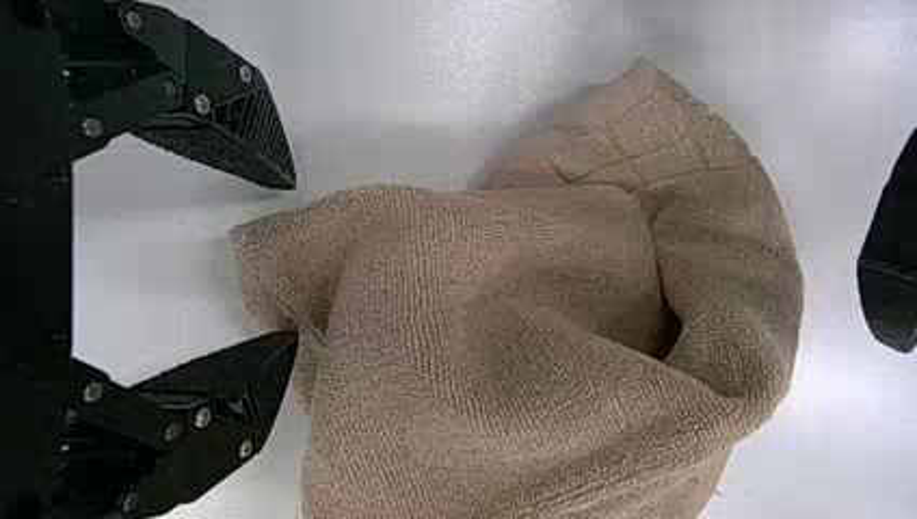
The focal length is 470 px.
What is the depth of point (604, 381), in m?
0.18
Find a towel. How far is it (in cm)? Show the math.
Location: (546, 318)
Edge pixels: (296, 391), (794, 254)
Size in the image = sqrt((794 - 296)^2 + (391 - 254)^2) = 517 px
Real size: about 24.5 cm
Distance = focal length * real size / size in the image = 470 * 24.5 / 517 = 22.3 cm
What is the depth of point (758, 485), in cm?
36.3
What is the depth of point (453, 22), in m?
0.21
